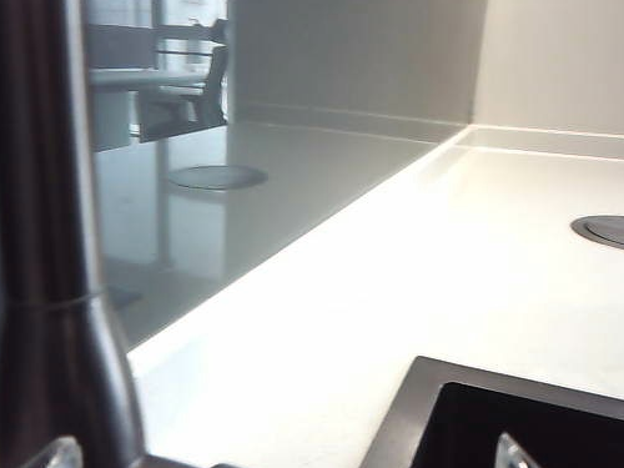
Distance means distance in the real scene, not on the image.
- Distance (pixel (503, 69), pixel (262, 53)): 927 mm.
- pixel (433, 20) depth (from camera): 801 mm.
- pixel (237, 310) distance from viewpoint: 375 mm.
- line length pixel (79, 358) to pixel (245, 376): 239 mm.
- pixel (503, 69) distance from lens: 1181 mm.
